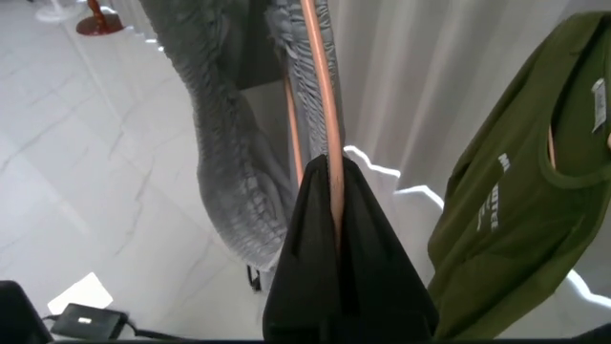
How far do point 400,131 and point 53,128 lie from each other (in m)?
1.853

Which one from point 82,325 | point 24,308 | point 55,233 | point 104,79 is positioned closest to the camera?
point 24,308

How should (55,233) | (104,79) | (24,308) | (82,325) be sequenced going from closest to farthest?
(24,308) < (82,325) < (55,233) < (104,79)

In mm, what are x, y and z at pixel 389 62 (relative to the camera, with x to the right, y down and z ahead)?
(338, -414, 1192)

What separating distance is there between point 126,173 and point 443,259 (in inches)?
57.41

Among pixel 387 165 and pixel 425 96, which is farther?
pixel 387 165

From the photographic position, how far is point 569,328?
106.7 centimetres

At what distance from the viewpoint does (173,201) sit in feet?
4.632

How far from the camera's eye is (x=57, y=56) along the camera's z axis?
223.9 cm

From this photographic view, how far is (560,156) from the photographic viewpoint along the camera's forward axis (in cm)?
38.0

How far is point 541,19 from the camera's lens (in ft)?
2.636

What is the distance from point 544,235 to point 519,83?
0.729ft

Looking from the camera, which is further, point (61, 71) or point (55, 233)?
point (61, 71)

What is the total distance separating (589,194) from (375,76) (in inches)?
40.46

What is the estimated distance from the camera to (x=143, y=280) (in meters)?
1.157

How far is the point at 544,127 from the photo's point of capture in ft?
1.302

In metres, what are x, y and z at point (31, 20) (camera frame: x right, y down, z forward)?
(-2.305, -1.269, 2.620)

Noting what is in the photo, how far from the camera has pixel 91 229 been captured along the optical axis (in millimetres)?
1293

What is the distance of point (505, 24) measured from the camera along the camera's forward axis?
86.5cm

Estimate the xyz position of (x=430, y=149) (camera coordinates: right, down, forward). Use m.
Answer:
(0.519, -0.083, 1.254)

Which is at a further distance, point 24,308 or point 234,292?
point 234,292

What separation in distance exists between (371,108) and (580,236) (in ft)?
3.576

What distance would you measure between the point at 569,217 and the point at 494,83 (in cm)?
74.3
